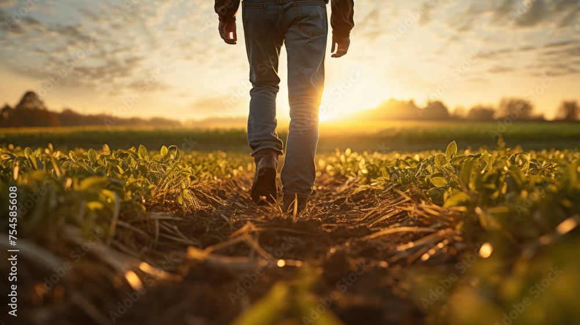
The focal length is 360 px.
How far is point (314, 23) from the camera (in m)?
1.456
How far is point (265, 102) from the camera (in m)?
1.601
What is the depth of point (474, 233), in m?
0.795
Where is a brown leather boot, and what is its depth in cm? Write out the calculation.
Position in the image: (265, 176)
Edge pixels: (263, 203), (267, 148)
Apparent span = √((267 - 263)² + (203 - 148)²) = 55 px
Actual span ≈ 23.0 cm
Depth = focal length × actual span / apparent span = 360 × 23.0 / 55 = 150.5 cm
